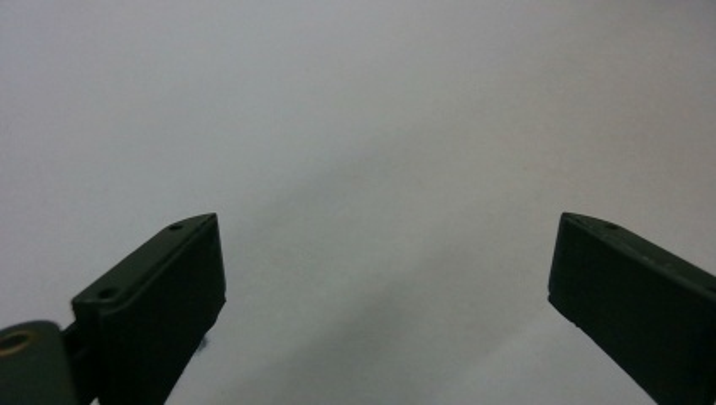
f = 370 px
true distance the spot at (286, 147) to the spot at (669, 194): 8 in.
the spot at (372, 304) camera range: 6 in.
the spot at (249, 117) to the spot at (372, 304) dist: 5 in.
nearest pick (the spot at (184, 296), the spot at (531, 228)): The spot at (184, 296).
